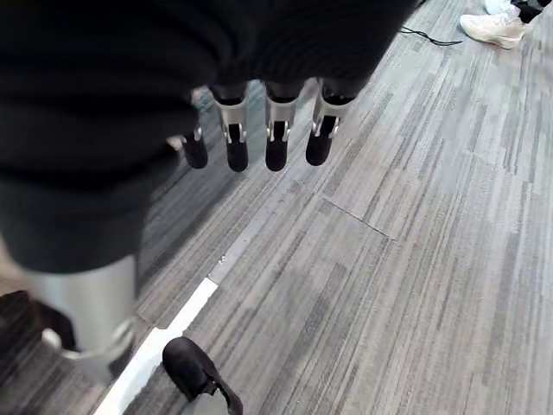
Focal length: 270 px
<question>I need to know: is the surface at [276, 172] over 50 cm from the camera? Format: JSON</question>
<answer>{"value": true}</answer>
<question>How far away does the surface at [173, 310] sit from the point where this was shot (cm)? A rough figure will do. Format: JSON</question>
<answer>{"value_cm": 58}</answer>
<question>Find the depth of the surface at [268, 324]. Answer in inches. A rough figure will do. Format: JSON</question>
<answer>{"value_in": 23}</answer>
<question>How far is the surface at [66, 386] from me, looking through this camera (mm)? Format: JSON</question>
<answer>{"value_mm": 508}</answer>
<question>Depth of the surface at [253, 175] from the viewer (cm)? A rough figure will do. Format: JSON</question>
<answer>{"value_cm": 75}</answer>
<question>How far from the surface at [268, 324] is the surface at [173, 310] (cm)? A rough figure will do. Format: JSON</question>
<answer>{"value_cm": 20}</answer>
